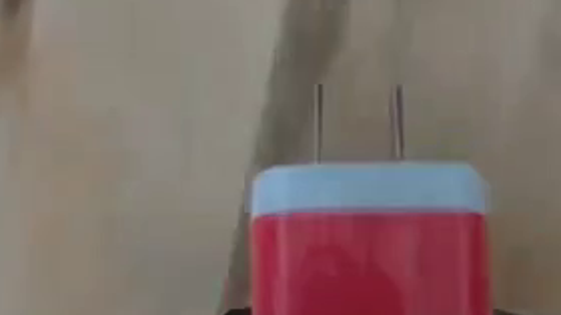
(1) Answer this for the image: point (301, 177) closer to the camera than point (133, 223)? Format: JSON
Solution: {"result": true}
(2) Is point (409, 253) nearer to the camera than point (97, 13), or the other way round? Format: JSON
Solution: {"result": "point (409, 253)"}
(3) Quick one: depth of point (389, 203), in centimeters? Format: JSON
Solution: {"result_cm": 8.3}
